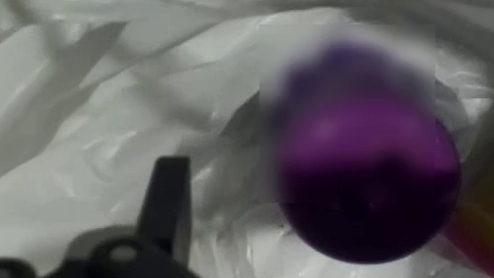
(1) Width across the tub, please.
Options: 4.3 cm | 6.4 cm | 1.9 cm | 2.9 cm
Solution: 4.3 cm
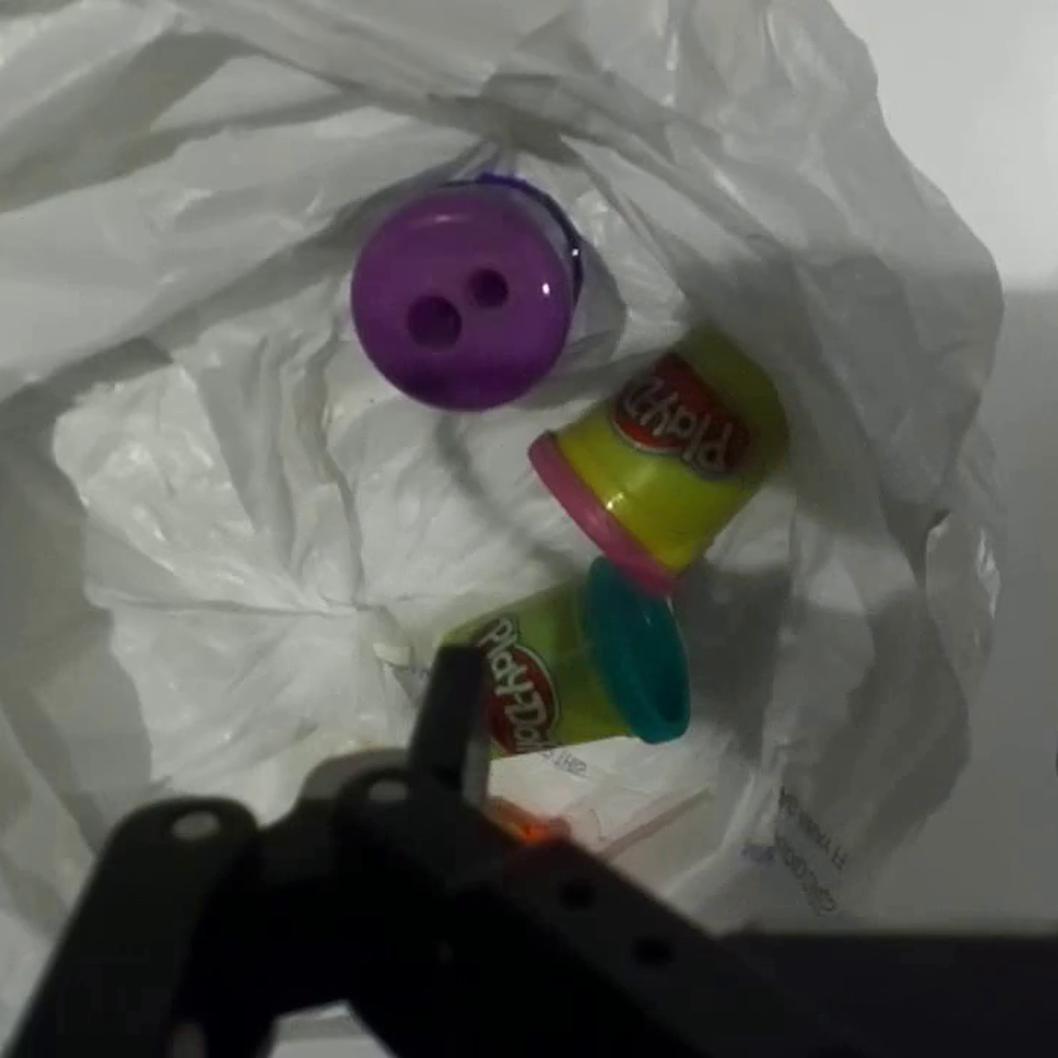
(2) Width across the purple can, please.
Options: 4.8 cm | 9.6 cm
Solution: 4.8 cm
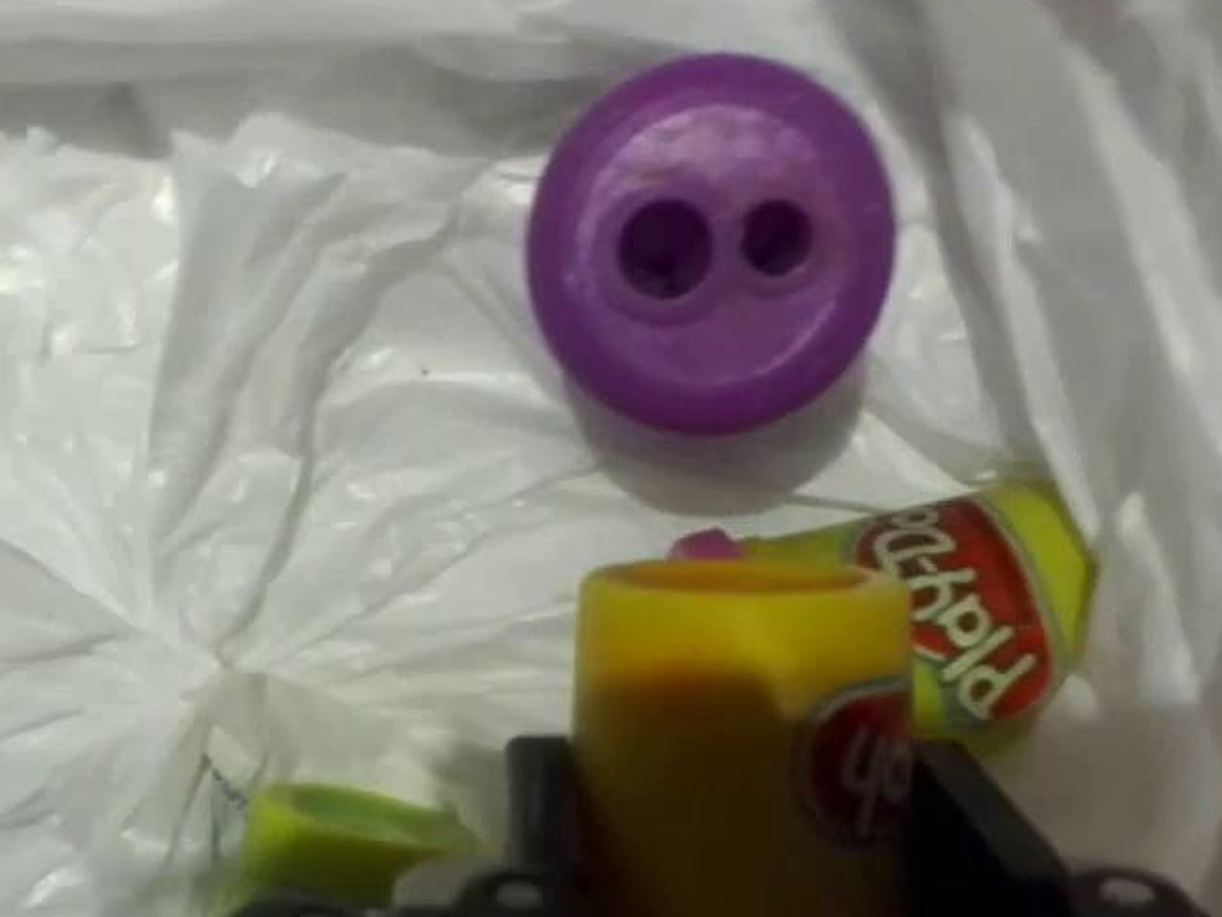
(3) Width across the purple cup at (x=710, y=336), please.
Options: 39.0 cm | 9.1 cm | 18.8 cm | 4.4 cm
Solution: 4.4 cm
